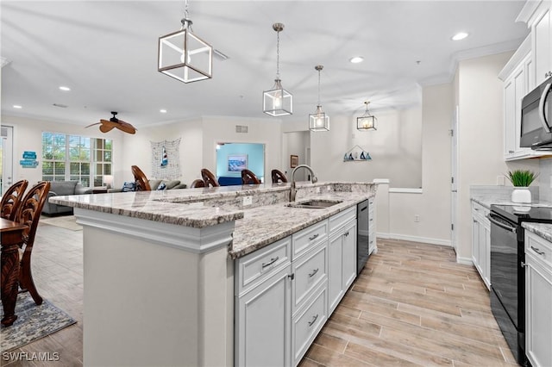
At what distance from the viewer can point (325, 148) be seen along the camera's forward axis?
7.14 metres

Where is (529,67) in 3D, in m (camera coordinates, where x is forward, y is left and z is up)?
(2.48, -2.27, 1.04)

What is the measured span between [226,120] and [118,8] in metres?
4.82

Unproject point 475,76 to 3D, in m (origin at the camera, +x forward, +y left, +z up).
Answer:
(3.42, -2.47, 1.33)

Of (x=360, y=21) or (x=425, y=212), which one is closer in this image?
(x=360, y=21)

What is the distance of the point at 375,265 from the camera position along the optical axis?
3.50 meters

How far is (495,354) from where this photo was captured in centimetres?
181

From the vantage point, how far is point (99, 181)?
8.98 meters

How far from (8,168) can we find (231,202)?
786cm

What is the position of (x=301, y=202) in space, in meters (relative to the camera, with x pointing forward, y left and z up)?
(2.90, -0.27, -0.20)

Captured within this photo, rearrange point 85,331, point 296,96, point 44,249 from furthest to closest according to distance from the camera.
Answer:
point 296,96, point 44,249, point 85,331

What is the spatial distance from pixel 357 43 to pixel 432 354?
3094mm

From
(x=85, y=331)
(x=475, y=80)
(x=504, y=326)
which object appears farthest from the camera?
(x=475, y=80)

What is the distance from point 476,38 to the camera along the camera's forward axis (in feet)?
10.2

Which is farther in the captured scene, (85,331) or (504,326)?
(504,326)

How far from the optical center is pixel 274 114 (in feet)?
10.3

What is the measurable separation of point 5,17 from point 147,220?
3.27 metres

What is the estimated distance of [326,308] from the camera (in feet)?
6.70

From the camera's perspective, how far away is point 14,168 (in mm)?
6887

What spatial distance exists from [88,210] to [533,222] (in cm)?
241

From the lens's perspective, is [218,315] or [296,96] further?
[296,96]

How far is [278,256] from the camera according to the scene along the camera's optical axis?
4.50 feet

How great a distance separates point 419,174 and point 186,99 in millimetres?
5501
